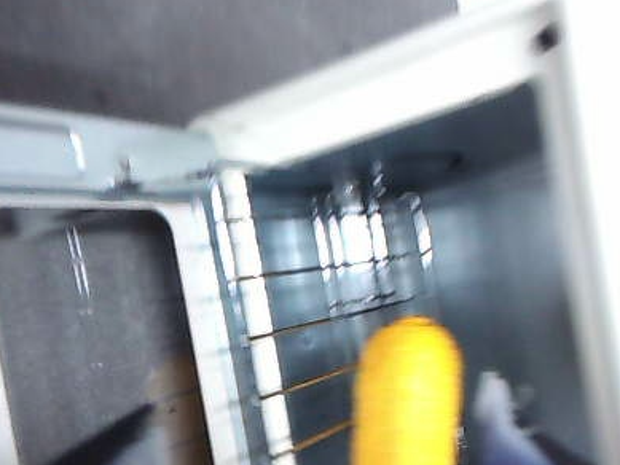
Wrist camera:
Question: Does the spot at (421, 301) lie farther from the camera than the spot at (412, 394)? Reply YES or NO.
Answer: YES.

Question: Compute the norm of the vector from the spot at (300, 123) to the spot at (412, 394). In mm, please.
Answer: 124 mm.

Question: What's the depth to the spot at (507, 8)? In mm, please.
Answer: 253 mm.

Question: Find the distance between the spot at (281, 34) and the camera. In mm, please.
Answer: 478 mm.

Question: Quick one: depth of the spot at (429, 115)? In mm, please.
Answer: 286 mm.

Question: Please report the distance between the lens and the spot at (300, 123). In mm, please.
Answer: 309 mm.

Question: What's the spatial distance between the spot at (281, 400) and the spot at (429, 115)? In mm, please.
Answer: 144 mm.

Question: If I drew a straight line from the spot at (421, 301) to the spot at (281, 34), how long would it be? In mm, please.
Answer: 201 mm.

